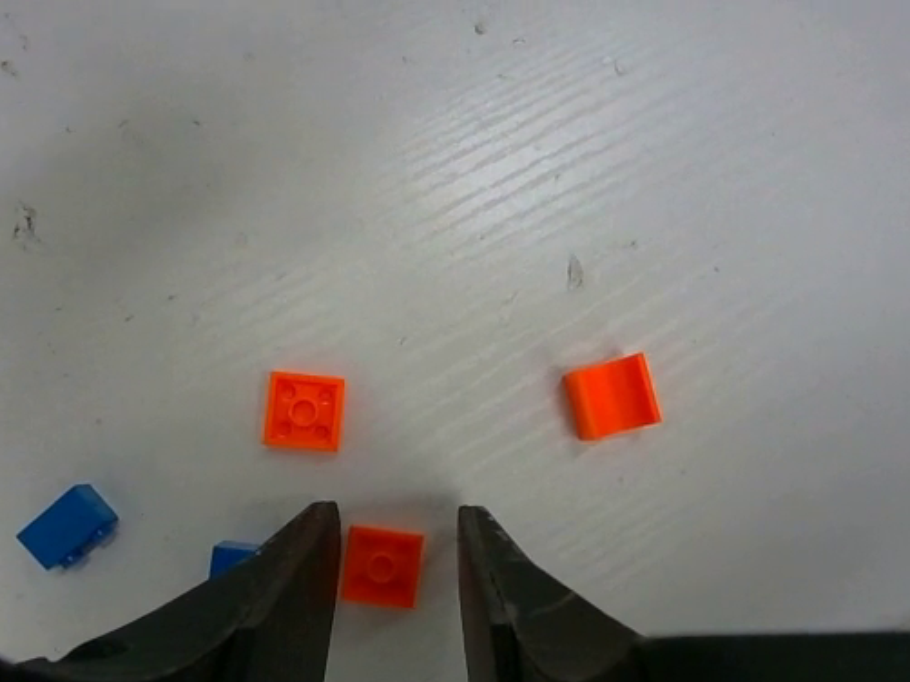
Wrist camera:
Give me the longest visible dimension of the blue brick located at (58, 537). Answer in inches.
Maybe 0.7in.
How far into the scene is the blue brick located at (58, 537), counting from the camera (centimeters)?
The blue brick located at (58, 537) sits about 14.4cm away.
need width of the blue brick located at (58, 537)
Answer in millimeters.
Somewhere near 12mm.
